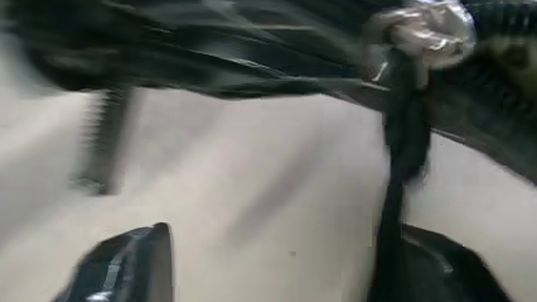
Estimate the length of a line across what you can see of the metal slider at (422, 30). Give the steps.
Real size ≈ 1.2 cm
Opposite edges: (407, 5), (446, 67)
Size in the image = √((446 - 407)² + (67 - 5)²) = 73 px
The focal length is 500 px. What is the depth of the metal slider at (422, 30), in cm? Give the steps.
Depth = focal length · real size / size in the image = 500 · 1.2 / 73 = 8.2 cm
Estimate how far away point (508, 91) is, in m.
0.077
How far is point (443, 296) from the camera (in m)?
0.073
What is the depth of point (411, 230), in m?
0.088
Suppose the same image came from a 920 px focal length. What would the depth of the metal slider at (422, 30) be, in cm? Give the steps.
Depth = focal length · real size / size in the image = 920 · 1.2 / 73 = 15.1 cm
